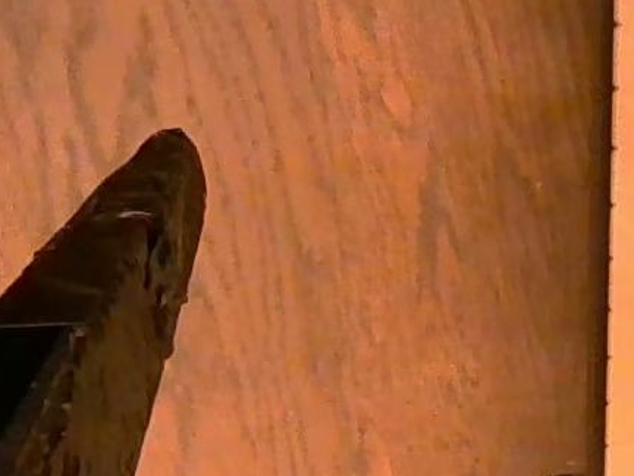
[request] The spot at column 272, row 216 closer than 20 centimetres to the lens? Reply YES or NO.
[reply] NO
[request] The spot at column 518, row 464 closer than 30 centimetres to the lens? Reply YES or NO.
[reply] NO
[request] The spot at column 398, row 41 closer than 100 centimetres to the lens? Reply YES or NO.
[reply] YES
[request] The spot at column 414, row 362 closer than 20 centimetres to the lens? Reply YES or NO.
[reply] NO
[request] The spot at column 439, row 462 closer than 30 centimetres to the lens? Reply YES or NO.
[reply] NO
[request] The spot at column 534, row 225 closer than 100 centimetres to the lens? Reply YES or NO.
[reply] YES
